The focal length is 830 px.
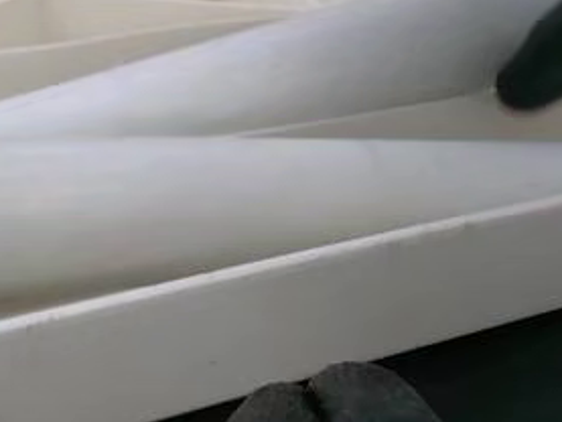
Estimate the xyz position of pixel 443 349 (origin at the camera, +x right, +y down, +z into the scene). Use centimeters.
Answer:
(4.1, 3.5, 20.6)

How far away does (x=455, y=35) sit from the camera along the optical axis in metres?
0.226

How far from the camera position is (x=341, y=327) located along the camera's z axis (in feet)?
0.584

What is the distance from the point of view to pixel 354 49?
219 millimetres

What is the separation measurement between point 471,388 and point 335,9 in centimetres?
10.4

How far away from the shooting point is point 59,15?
0.914 feet

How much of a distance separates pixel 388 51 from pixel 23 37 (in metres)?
0.121

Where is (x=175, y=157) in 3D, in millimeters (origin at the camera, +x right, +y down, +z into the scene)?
(-22, -11, 178)

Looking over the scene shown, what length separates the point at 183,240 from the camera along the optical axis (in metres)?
0.170

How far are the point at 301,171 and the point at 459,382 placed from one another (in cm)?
6.4

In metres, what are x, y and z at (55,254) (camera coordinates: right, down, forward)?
(-0.044, 0.009, 0.161)

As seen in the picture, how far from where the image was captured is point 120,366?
0.517 feet

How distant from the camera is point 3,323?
14.4cm

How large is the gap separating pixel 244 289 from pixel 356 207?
0.036 metres

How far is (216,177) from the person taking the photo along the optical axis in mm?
176

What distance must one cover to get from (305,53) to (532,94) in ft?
0.196

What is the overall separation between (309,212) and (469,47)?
0.256ft

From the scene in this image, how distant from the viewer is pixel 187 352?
162 mm
